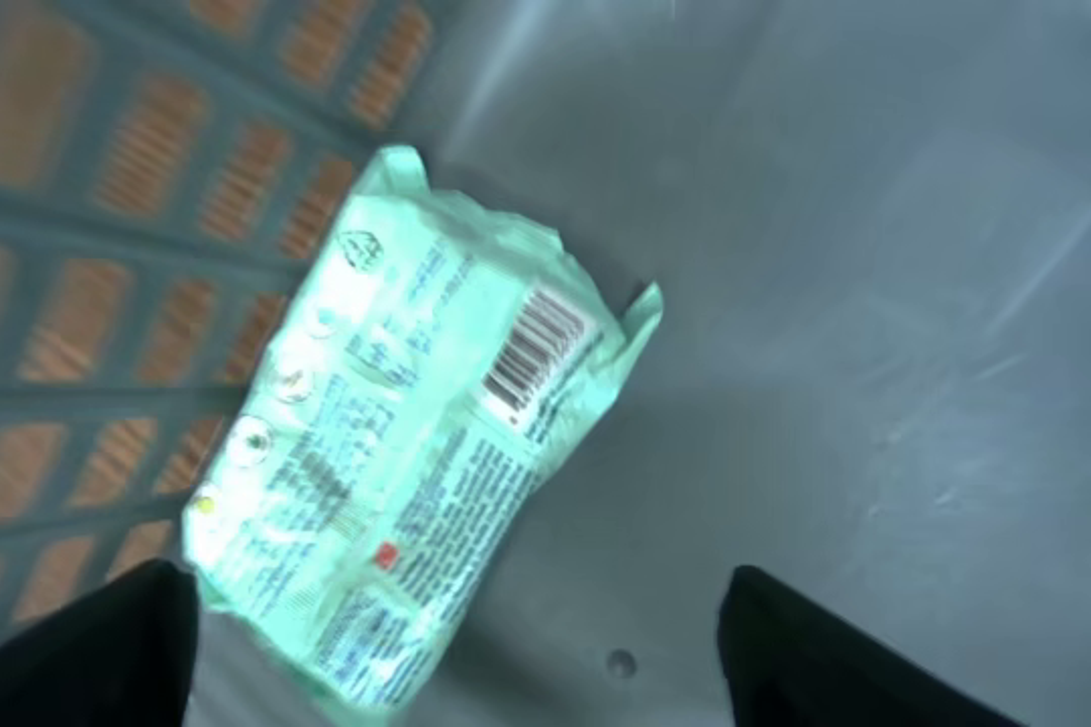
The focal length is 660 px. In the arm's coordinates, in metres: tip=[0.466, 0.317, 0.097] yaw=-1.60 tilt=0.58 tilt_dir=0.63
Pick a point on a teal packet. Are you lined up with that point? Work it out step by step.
Teal packet: at (451, 356)
Where the gripper would land: (548, 504)
Gap right in the image ≈ -0.017 m
Gap up in the image ≈ 0.035 m
Image right, in the arm's axes = (cos(yaw), sin(yaw)) = (cos(-1.60), sin(-1.60)) = (-0.029, -1.000)
Image up, in the arm's axes = (-sin(yaw), cos(yaw)) = (1.000, -0.029)
Move = gap right × image right + gap up × image up = -0.017 × (-0.029, -1.000) + 0.035 × (1.000, -0.029) = (0.035, 0.016) m
Goal = tip + move = (0.466, 0.317) + (0.035, 0.016) = (0.501, 0.333) m
Length of the move = √(0.035² + 0.016²) = 0.038 m
Lined up (within 0.02 m)? 0.038 ≥ 0.02, so no
